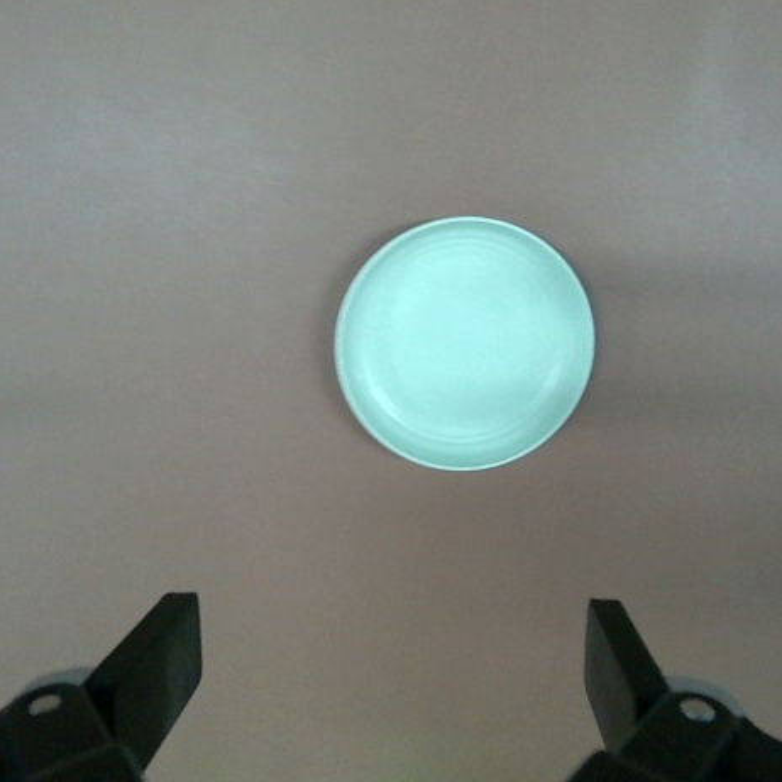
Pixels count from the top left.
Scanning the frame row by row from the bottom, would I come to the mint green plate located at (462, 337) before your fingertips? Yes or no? No
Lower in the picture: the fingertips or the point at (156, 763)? The point at (156, 763)
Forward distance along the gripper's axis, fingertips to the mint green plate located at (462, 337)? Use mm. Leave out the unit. 374
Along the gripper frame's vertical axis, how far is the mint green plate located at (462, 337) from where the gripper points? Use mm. 66 up
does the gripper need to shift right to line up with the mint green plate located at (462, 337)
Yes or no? Yes
